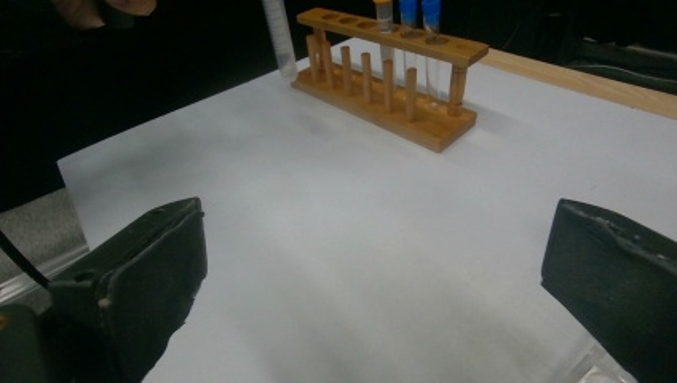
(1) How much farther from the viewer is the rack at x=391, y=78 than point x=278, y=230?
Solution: 0.062 m
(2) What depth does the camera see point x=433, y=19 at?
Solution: 0.317 m
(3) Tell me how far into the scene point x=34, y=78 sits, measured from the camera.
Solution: 0.917 m
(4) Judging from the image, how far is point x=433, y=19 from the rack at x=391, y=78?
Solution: 0.065 m
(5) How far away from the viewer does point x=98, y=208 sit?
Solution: 0.330 m
